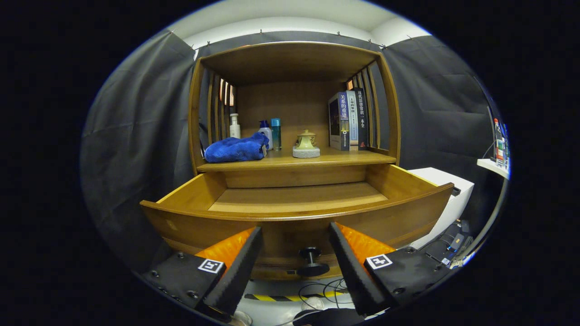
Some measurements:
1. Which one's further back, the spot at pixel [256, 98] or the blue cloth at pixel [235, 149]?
spot at pixel [256, 98]
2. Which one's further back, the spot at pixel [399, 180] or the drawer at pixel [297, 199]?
drawer at pixel [297, 199]
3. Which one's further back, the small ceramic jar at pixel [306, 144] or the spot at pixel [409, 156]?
spot at pixel [409, 156]
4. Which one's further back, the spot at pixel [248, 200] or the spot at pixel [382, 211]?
spot at pixel [248, 200]
